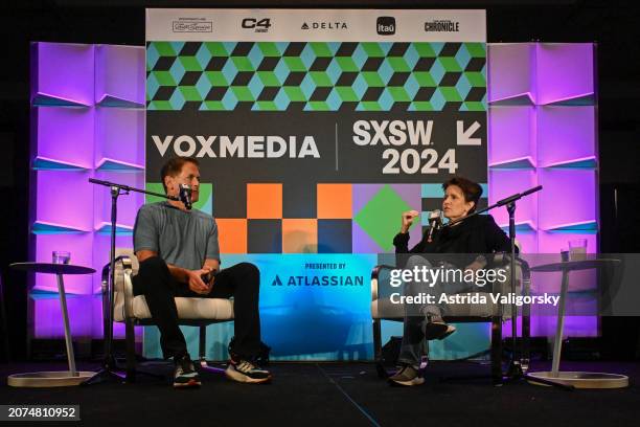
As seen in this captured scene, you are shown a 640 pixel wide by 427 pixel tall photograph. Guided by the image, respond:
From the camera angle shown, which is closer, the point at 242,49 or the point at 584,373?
the point at 584,373

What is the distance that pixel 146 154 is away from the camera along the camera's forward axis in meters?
5.27

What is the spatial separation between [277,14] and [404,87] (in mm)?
976

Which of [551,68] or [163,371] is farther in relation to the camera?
[551,68]

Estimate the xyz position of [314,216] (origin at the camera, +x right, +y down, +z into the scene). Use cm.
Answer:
(-4, 2, 527)

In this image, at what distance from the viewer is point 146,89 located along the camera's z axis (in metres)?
5.32

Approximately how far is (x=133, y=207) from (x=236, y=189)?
0.68 meters

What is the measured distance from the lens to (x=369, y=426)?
96.9 inches

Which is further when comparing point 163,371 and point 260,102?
point 260,102

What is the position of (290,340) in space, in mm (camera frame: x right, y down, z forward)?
(-194, 825, 5242)

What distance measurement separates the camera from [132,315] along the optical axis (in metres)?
3.75

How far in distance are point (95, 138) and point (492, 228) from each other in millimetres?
2716

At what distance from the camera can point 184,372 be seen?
355 centimetres

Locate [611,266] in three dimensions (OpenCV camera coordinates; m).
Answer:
(1.45, 0.26, 4.02)

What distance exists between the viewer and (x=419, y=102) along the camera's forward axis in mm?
5391

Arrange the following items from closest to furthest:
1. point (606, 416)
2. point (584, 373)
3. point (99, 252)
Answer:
point (606, 416) → point (584, 373) → point (99, 252)

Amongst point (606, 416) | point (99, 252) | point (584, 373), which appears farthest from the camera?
point (99, 252)

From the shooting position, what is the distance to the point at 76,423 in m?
2.53

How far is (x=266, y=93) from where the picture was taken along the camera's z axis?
538 centimetres

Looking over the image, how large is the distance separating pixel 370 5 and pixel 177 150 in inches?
91.2

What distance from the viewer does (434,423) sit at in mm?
2537

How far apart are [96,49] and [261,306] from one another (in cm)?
202

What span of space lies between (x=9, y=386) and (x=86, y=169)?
193 cm
